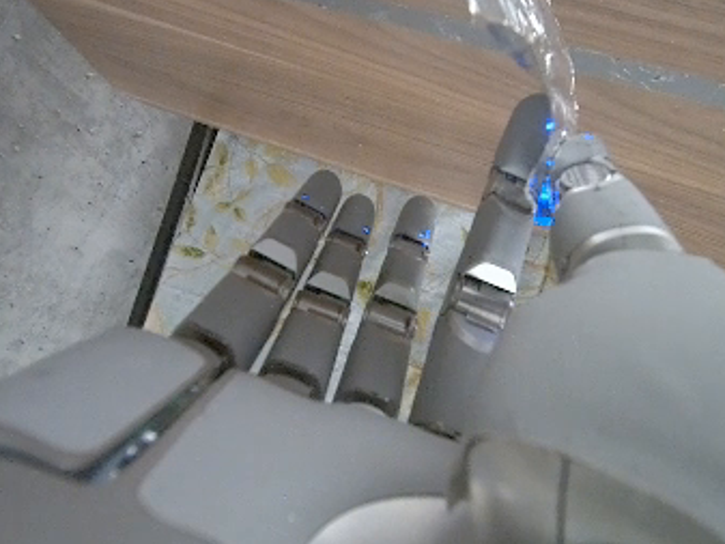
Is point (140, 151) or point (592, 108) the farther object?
point (140, 151)

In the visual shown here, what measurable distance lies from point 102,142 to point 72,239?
0.117m

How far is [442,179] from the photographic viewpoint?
0.484 m

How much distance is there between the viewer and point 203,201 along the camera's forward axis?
0.608 meters

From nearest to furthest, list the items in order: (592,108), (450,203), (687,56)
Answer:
1. (687,56)
2. (592,108)
3. (450,203)

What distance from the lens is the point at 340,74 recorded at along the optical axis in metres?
0.396

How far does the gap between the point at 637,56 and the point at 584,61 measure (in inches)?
1.16

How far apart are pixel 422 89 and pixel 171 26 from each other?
0.231 m

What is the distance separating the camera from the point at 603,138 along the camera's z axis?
1.090 feet

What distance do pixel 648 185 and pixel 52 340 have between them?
693mm

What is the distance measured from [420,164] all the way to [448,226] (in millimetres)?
84

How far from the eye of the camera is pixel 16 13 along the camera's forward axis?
493 millimetres

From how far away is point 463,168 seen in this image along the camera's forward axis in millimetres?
450

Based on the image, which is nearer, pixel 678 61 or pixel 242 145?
pixel 678 61

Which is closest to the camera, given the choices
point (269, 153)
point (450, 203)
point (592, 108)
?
point (592, 108)

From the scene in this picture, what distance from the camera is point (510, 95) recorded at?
1.089 ft

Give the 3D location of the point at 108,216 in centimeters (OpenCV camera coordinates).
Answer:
(-33.4, -6.8, 66.9)

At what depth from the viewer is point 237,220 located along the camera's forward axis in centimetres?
59.1

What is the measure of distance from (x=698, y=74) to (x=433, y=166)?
0.245 meters

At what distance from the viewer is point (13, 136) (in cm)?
52.4

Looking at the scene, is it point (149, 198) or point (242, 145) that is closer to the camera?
point (242, 145)

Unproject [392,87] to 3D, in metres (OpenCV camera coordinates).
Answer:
(0.025, -0.134, 0.379)

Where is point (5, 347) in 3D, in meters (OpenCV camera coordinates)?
(-0.408, 0.081, 0.584)
